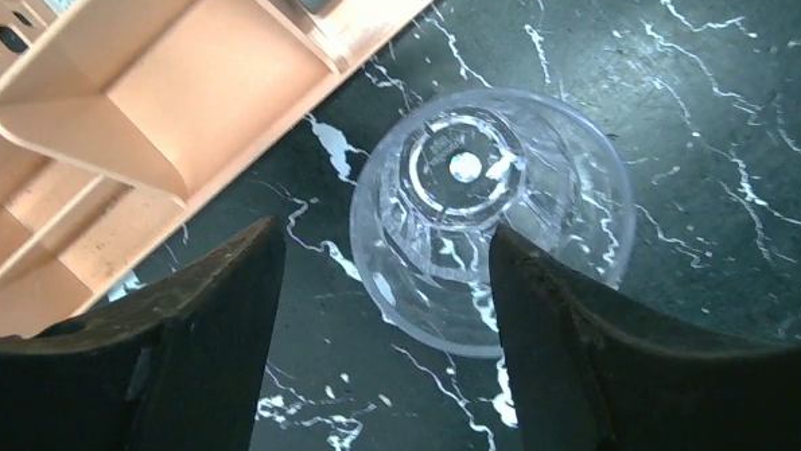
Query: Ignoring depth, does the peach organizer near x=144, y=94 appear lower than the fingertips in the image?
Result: no
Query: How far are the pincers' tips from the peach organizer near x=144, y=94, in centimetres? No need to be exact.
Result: 12 centimeters
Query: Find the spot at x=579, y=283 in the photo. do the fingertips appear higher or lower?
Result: higher
